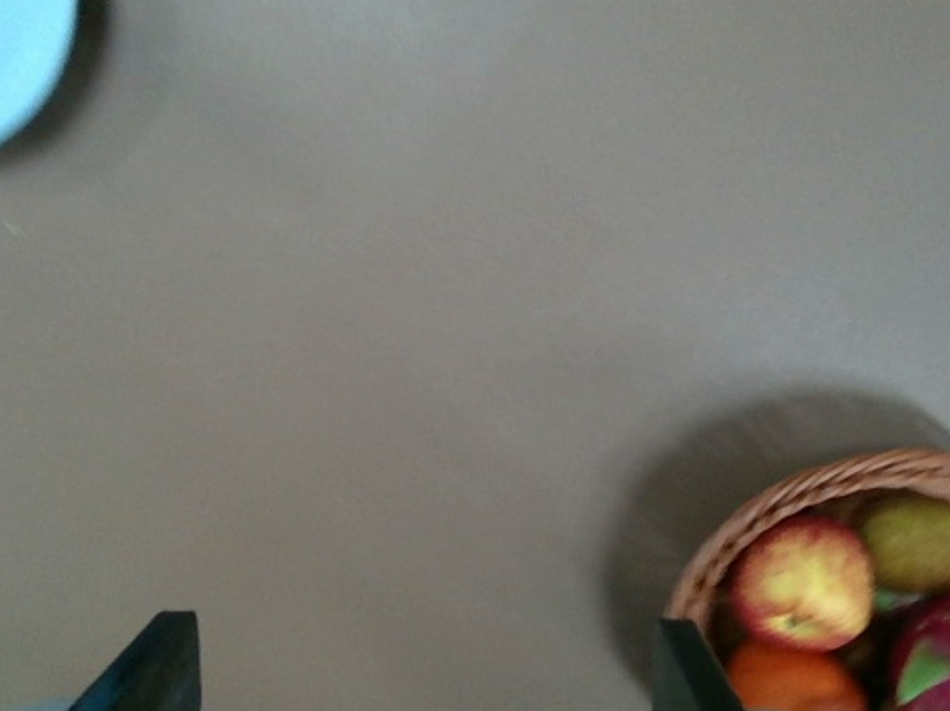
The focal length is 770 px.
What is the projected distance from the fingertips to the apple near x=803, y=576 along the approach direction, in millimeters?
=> 222 mm
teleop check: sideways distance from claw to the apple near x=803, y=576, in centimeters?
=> 17.6 cm right
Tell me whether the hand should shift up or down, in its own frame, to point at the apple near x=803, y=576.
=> down
